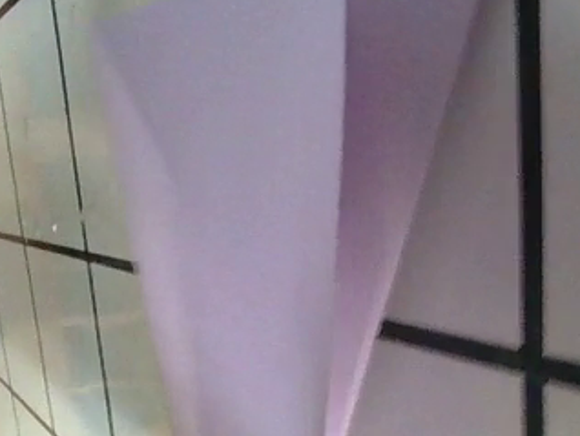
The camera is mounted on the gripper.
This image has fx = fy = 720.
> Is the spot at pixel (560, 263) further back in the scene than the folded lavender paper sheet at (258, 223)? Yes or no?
no
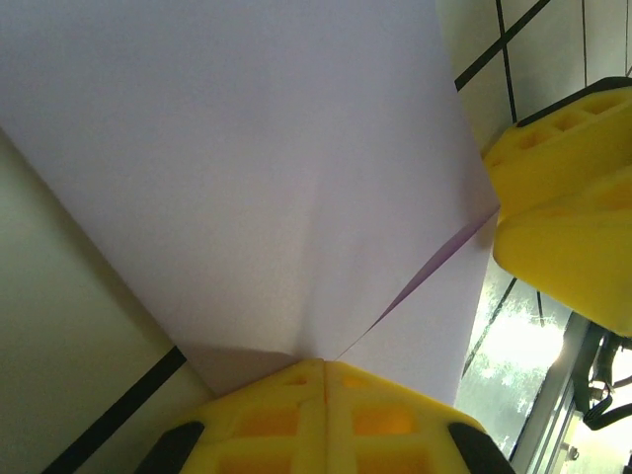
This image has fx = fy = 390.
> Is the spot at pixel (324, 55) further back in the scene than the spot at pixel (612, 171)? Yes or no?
no
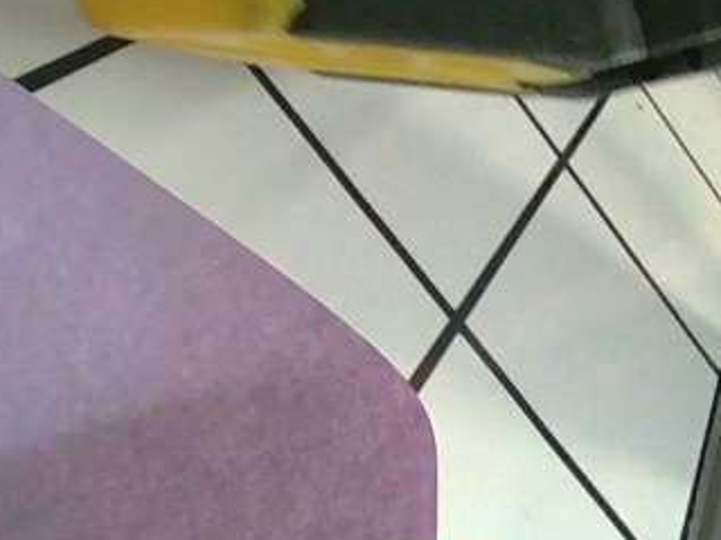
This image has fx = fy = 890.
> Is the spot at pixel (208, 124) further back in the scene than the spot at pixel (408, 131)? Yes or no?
no
